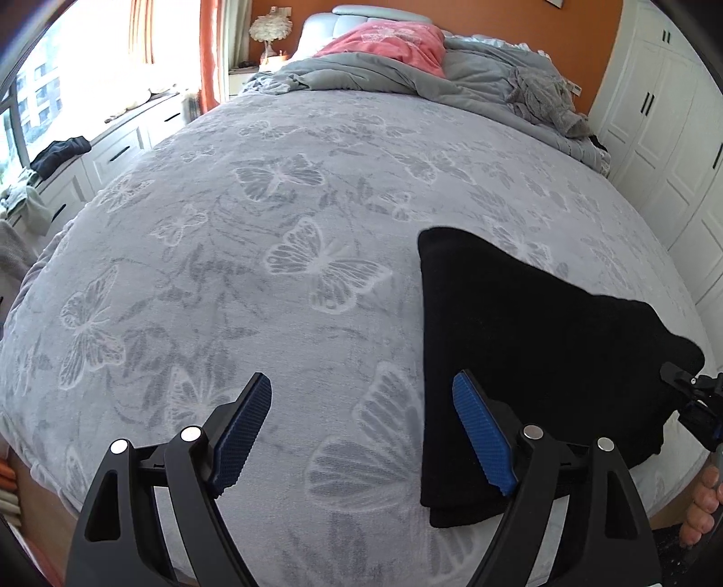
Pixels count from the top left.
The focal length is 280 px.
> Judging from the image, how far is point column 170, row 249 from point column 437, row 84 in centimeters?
111.1
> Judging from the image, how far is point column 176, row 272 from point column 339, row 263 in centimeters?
16.1
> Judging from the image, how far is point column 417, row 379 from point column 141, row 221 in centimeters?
36.0
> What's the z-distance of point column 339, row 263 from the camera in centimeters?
26.0
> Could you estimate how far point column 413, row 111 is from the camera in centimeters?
68.7
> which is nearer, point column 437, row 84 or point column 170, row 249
point column 170, row 249
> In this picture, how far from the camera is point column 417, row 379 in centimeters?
20.3
